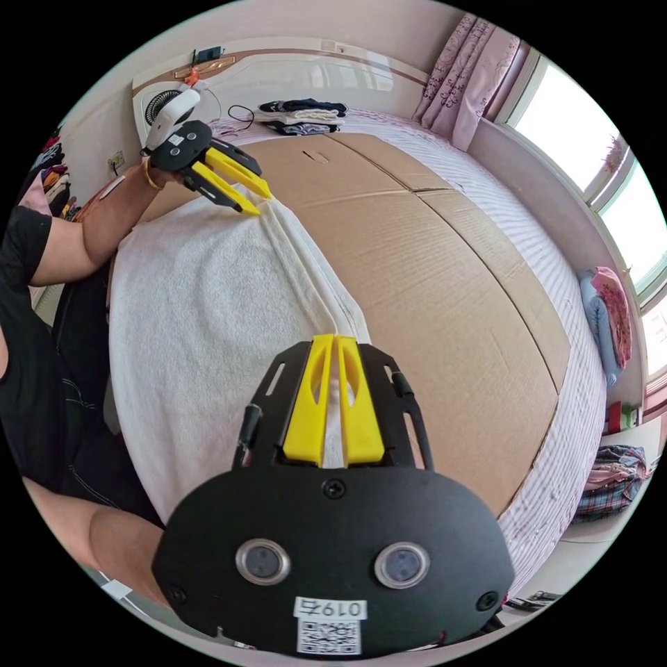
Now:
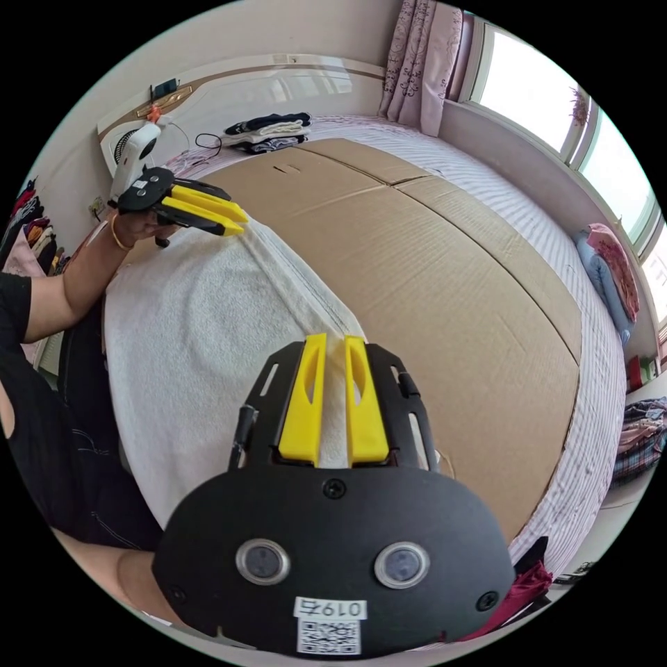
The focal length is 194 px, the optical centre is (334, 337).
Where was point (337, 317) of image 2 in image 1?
[344, 306]
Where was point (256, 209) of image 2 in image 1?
[280, 190]
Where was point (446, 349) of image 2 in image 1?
[437, 353]
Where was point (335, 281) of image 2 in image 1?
[347, 272]
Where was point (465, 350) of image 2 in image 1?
[454, 357]
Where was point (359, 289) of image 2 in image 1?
[368, 284]
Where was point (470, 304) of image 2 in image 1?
[466, 317]
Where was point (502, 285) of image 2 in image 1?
[499, 306]
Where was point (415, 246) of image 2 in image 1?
[425, 255]
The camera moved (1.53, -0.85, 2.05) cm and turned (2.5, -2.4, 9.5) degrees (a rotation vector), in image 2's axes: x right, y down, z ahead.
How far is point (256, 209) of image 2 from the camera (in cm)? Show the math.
Same point in image 1: (280, 190)
Lens distortion: too large to triangulate
Depth by eye ≈ 34.3 cm
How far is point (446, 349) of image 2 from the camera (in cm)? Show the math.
Same point in image 1: (437, 353)
Lens distortion: too large to triangulate
Depth by eye ≈ 23.6 cm
